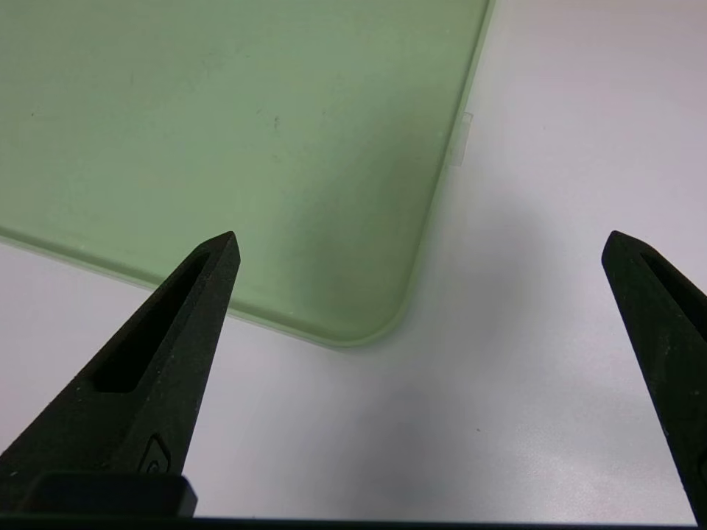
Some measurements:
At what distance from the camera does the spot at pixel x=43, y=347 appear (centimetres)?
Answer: Depth: 30.3 centimetres.
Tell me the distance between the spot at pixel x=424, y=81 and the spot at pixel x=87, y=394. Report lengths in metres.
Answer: Roughly 0.244 metres.
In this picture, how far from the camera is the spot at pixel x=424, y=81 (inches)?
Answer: Estimated at 10.6 inches.
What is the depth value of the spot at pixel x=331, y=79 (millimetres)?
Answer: 284 millimetres.
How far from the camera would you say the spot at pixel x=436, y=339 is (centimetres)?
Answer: About 24.1 centimetres from the camera.
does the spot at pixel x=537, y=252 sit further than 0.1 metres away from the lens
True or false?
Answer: True.
